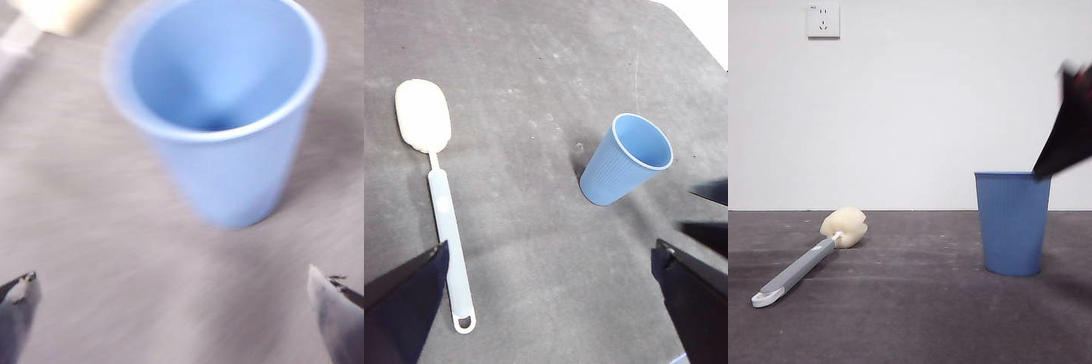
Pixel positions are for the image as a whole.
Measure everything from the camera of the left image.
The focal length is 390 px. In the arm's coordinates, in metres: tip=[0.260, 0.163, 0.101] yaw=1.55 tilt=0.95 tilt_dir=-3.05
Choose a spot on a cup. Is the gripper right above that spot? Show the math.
Cup: at (235, 169)
Spot straight below the gripper: (201, 346)
Offset right in the picture: about 0.023 m
Offset up in the picture: about 0.052 m
Picture right, in the arm's axes = (cos(yaw), sin(yaw)) = (cos(1.55), sin(1.55)) = (0.021, 1.000)
Picture up, in the arm's axes = (-sin(yaw), cos(yaw)) = (-1.000, 0.021)
Move = offset right * picture right + offset up * picture up = 0.023 * (0.021, 1.000) + 0.052 * (-1.000, 0.021) = (-0.052, 0.024) m
New position = tip + move = (0.260, 0.163) + (-0.052, 0.024) = (0.208, 0.187) m
Length of the move = sqrt((-0.052)^2 + 0.024^2) = 0.057 m
Lined up (within 0.02 m)? 0.057 >= 0.02, so no
